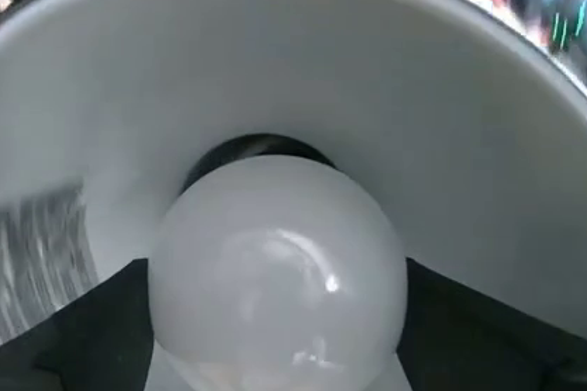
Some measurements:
### how far to the white lightbulb near (276, 283) from the fingertips
Round it. Say it as you would aloud.
three centimetres

